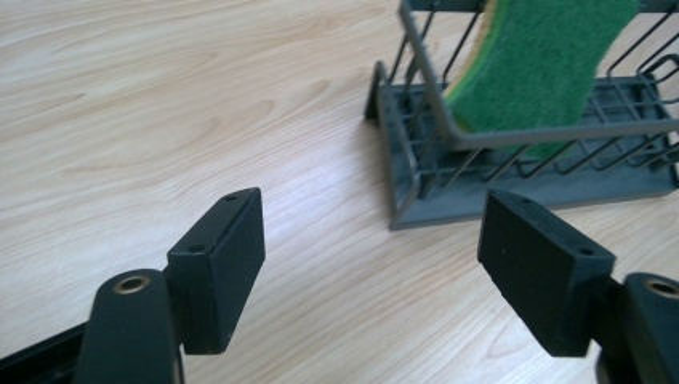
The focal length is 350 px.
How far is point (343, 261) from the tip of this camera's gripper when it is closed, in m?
0.109

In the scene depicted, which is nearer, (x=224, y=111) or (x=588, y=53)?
(x=588, y=53)

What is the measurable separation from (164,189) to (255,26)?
166mm

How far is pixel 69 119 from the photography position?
0.233m

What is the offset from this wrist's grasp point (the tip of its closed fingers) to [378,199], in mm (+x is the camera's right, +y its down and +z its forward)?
(17, -3, 126)

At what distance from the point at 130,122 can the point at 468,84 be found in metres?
0.219

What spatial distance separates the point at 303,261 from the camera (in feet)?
0.698

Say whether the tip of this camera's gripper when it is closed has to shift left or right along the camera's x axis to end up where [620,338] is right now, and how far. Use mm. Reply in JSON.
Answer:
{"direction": "right", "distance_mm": 41}

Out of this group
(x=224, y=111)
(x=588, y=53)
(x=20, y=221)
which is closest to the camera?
(x=588, y=53)

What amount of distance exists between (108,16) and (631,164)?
16.87 inches

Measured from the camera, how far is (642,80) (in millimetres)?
264

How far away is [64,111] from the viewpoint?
0.774ft

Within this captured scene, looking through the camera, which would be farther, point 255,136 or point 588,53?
point 255,136

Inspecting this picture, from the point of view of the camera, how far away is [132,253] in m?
0.200

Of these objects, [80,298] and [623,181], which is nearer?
[80,298]

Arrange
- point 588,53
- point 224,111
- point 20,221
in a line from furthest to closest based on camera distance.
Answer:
point 224,111 → point 20,221 → point 588,53

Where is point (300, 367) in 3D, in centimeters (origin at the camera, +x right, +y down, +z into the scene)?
(-2.1, 9.5, 18.7)

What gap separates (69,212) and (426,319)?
0.731 ft

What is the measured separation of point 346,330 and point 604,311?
0.151 meters

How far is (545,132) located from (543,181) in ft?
0.346

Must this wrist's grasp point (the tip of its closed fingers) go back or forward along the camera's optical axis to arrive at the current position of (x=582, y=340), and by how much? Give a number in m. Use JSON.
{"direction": "back", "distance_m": 0.043}

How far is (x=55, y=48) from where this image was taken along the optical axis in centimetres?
25.8

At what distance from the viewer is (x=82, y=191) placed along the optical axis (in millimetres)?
212

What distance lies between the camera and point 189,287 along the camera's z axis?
69 mm

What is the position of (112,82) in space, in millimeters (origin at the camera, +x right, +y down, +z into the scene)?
(-166, -81, 252)

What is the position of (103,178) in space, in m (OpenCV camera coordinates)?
(-0.149, -0.009, 0.218)

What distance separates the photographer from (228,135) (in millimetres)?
245
